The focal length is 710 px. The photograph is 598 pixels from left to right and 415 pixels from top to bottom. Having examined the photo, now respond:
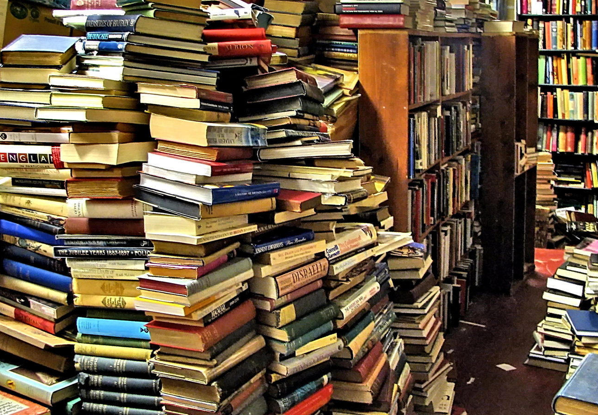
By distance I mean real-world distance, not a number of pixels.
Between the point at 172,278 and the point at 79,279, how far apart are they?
0.44m

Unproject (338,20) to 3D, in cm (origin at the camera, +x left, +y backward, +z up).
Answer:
(-19, -352, 92)

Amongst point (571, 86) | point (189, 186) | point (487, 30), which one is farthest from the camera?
point (571, 86)

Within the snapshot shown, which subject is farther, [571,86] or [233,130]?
[571,86]

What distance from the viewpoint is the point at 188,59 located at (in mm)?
2201

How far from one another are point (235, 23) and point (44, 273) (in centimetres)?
106

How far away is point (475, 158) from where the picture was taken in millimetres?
4794

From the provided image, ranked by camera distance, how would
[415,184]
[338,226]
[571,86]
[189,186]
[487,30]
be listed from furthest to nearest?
1. [571,86]
2. [487,30]
3. [415,184]
4. [338,226]
5. [189,186]

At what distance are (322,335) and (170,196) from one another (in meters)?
0.69

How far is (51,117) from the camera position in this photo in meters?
2.13

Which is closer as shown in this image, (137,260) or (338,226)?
(137,260)

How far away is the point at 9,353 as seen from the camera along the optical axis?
8.23 ft

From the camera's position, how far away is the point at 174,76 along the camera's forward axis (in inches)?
85.8

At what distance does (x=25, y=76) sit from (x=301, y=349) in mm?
1247

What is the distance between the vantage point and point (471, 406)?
10.7ft

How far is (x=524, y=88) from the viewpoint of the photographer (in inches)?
203

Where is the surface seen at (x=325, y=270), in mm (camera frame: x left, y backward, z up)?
(-89, -2369, -209)

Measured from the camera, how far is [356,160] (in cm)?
253

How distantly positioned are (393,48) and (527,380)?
176cm

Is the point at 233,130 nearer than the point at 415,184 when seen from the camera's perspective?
Yes

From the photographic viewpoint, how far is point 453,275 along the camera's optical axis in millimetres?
4484

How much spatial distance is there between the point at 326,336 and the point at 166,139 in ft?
2.67

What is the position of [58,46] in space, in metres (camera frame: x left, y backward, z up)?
(0.77, -2.25, 0.52)
